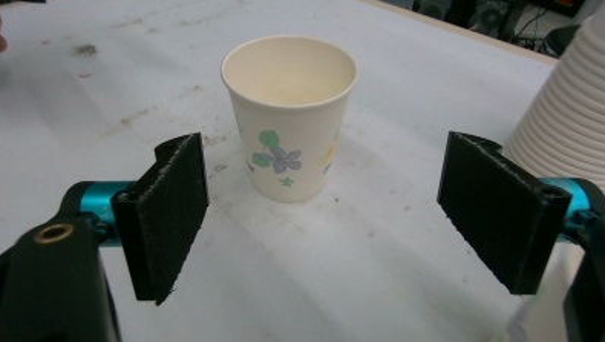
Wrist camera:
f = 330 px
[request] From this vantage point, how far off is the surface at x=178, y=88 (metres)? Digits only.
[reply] 0.298
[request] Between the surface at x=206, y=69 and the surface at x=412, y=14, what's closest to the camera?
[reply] surface at x=206, y=69
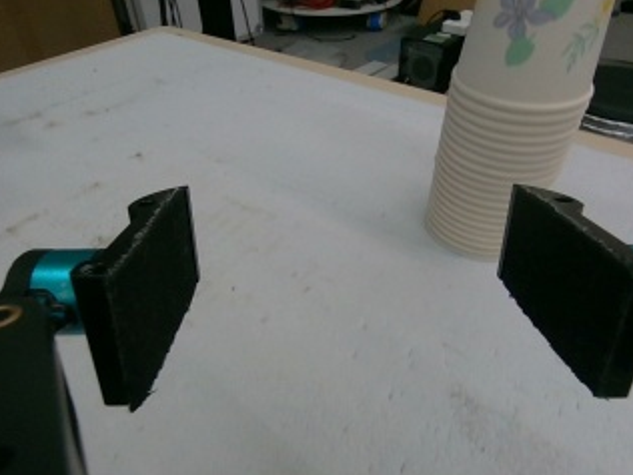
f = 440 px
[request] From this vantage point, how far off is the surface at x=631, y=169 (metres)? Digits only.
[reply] 0.354
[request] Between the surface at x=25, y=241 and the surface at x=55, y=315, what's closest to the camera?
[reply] surface at x=55, y=315
